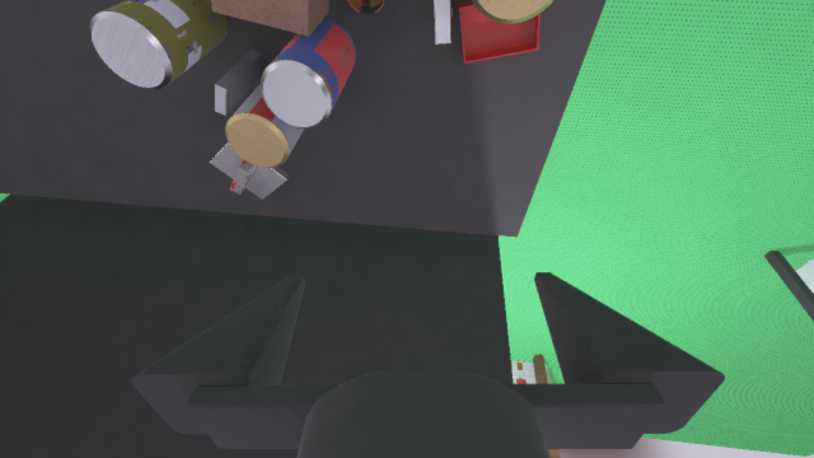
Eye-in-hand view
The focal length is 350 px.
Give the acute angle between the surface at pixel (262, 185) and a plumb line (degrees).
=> 90
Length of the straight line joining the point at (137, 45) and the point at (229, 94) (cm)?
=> 8.1
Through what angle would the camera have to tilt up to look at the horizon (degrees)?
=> 43
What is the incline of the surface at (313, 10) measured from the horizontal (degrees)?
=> 89
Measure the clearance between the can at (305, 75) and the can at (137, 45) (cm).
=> 8.0
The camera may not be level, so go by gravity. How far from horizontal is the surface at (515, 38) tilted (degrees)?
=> 1
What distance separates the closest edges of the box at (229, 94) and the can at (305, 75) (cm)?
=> 5.0
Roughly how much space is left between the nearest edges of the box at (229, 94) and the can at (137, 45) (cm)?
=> 2.8
